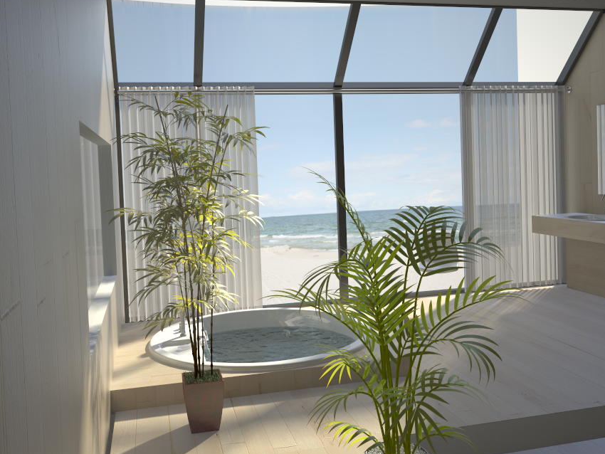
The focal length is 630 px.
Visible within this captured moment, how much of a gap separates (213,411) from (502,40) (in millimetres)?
15093

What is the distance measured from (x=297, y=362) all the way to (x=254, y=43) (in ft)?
43.8

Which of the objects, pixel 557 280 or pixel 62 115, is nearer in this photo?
pixel 62 115

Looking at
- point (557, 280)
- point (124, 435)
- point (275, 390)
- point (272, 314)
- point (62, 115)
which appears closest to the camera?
point (62, 115)

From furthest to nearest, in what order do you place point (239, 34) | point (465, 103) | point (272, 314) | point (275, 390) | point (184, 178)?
1. point (239, 34)
2. point (465, 103)
3. point (272, 314)
4. point (275, 390)
5. point (184, 178)

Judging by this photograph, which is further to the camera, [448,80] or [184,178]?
[448,80]

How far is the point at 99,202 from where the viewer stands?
3.97 metres

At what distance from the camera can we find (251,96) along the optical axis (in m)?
5.72

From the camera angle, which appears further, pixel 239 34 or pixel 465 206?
pixel 239 34

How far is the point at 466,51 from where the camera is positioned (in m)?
16.2

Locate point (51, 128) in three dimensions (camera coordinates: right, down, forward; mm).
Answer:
(-713, -280, 1783)

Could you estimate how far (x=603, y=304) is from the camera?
5.78 m

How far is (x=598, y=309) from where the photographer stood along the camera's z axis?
5572mm

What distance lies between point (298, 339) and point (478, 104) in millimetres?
3105

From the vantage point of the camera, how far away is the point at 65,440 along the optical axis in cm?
182

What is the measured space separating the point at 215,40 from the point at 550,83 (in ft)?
35.6

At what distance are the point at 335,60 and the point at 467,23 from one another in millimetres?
3572

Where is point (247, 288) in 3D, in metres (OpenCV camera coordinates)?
(-0.51, 0.57, 5.87)

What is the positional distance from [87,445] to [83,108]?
1.37 meters

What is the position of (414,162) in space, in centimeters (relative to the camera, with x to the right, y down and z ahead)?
(296, -170, 1653)

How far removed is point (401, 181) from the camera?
16.6 meters

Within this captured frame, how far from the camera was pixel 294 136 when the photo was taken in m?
16.3

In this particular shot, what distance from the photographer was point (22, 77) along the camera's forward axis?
138 centimetres
